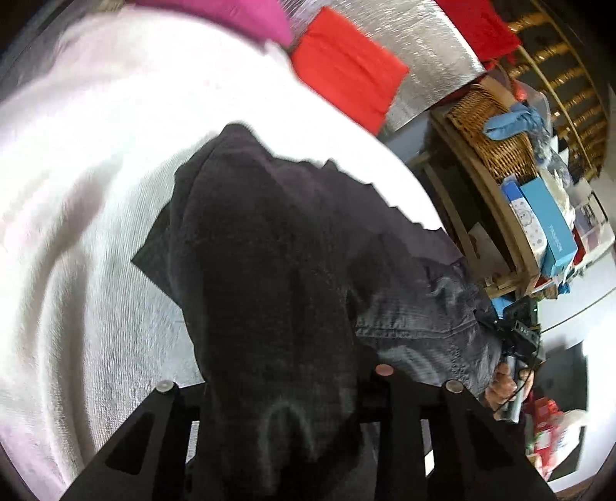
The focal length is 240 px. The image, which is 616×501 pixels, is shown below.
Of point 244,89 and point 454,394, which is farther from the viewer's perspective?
point 244,89

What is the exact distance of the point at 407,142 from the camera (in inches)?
39.40

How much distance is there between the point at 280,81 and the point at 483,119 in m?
0.676

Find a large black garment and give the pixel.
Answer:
[277, 278]

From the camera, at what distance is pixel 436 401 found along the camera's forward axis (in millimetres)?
62

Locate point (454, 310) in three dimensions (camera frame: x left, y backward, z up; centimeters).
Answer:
(-17.8, -24.1, -5.6)

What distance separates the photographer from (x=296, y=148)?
297mm

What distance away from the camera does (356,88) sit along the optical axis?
584mm

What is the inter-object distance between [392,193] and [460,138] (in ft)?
1.924

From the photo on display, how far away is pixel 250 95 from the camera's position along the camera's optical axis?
32.1 cm

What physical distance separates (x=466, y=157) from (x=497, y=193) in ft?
0.673

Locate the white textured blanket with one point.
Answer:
[77, 239]

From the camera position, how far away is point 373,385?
8.0 cm

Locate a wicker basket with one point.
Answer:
(499,154)

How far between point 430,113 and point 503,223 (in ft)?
2.094

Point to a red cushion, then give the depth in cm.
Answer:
[342,84], 56.1 cm

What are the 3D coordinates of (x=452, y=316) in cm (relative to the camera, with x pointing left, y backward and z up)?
(-16.9, -23.2, -6.1)

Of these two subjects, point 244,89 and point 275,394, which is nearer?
point 275,394

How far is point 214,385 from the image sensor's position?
2.59 inches

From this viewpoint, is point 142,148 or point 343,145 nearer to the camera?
point 142,148

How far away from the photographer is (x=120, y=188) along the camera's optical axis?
13.0cm
